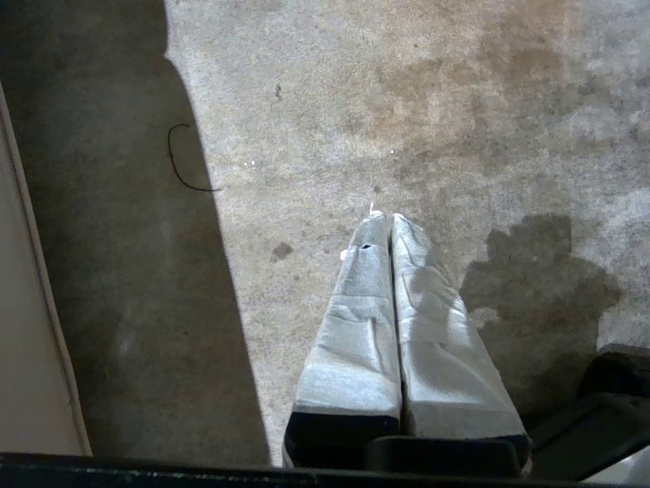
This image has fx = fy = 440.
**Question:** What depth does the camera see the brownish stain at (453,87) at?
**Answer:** 51.5cm

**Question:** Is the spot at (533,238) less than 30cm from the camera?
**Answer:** no

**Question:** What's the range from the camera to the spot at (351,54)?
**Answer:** 52.1cm

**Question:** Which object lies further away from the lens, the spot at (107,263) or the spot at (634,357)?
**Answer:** the spot at (107,263)

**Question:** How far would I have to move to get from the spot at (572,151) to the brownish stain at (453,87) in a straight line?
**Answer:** 16.2cm

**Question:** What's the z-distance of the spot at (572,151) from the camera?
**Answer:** 51.2cm

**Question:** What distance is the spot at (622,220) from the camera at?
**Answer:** 51.5cm

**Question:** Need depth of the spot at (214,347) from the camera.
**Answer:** 55.8cm

